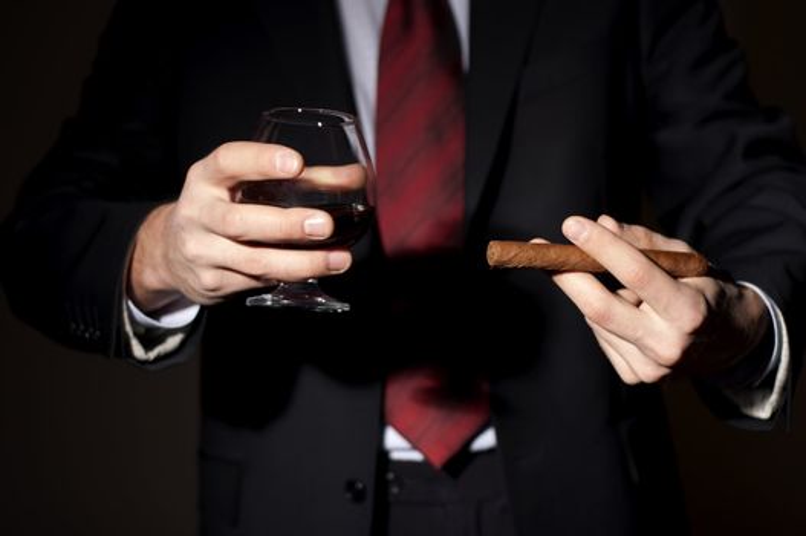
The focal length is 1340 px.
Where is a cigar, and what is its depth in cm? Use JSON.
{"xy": [581, 259], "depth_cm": 79.6}
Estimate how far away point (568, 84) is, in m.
1.080
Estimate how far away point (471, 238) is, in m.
1.041
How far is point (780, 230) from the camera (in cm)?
102.6
